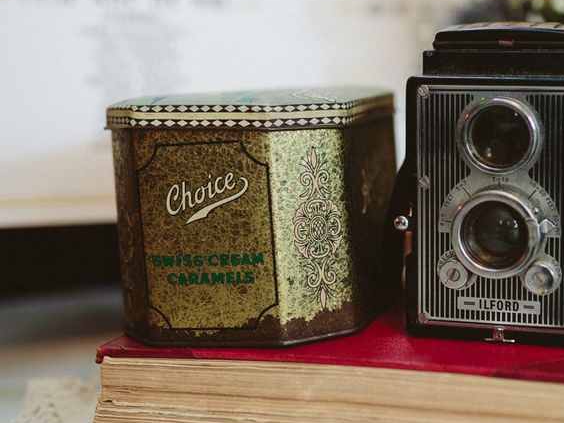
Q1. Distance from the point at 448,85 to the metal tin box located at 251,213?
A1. 92 mm

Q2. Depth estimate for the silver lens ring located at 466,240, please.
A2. 533 mm

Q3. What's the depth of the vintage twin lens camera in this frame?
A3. 523 mm

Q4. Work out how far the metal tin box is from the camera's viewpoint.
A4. 526 mm

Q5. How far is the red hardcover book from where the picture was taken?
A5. 515 mm

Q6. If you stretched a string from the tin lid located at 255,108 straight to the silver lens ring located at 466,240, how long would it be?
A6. 98 mm

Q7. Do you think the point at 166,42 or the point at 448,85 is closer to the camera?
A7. The point at 448,85

